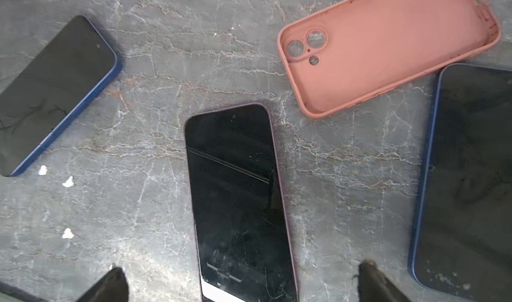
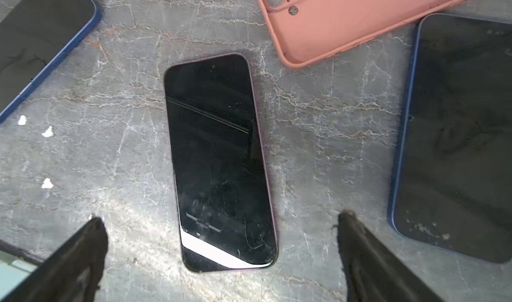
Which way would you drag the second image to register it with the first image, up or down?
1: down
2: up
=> 1
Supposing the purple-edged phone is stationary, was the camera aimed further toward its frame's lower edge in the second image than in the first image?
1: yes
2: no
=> 1
